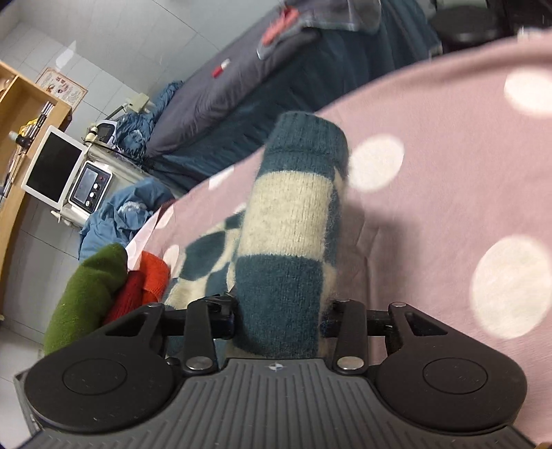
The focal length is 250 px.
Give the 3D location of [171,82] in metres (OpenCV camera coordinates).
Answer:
(-0.894, -1.181, 1.770)

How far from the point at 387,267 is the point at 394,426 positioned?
183 millimetres

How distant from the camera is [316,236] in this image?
10.5 cm

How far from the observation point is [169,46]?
4.690 ft

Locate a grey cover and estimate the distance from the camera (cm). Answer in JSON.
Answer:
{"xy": [224, 86], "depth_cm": 83.1}

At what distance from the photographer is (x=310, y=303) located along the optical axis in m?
0.096

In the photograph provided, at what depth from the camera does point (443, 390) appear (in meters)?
0.040

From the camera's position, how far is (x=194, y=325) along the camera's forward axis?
74 mm

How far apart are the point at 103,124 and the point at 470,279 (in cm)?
230.4

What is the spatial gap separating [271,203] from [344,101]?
0.317 m

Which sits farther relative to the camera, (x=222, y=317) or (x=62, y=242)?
(x=62, y=242)

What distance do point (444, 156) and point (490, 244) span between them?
101 mm

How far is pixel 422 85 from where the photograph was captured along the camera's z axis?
0.252 m

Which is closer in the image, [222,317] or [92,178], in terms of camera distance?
[222,317]

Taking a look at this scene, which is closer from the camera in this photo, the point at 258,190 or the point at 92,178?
the point at 258,190

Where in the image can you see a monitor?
(51, 165)

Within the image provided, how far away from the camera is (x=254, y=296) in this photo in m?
0.099

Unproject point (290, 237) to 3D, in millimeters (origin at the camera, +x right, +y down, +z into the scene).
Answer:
(5, 5, 104)

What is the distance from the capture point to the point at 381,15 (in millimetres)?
477
